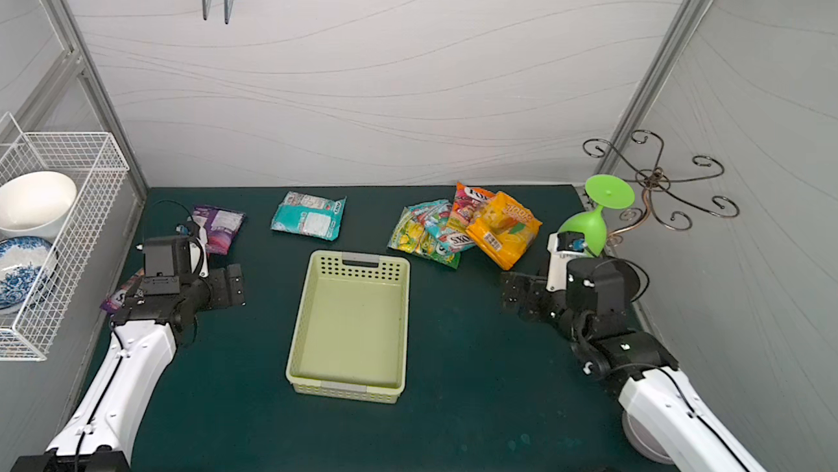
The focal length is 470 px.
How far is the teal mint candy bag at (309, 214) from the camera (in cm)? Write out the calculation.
Physical size ~ 17.1 cm
Endpoints: (276, 208), (342, 219)
Size in the image = sqrt((342 - 276)**2 + (219 - 208)**2) = 67 px
Distance = focal length * physical size / size in the image = 470 * 17.1 / 67 = 120.0 cm
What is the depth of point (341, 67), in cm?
98.8
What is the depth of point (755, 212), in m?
0.774
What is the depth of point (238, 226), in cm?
115.7
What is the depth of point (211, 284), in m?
0.766
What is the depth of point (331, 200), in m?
1.203
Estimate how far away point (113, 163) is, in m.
0.781
